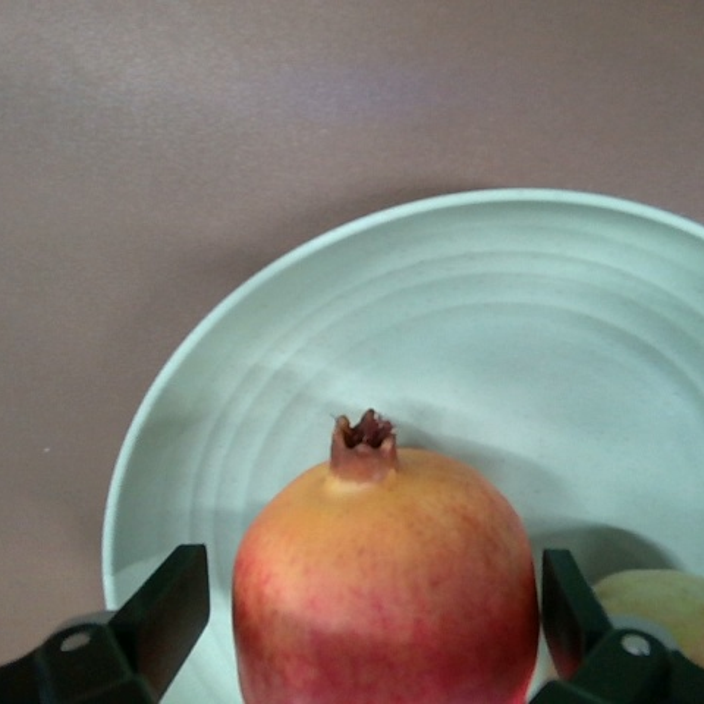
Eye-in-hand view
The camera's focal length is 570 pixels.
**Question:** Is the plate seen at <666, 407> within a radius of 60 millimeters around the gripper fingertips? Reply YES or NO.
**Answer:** NO.

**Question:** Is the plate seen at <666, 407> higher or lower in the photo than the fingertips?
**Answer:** Higher.

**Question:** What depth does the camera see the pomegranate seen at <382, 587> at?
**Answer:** About 116 millimeters.

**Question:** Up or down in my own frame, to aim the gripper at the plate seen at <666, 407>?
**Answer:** Up.

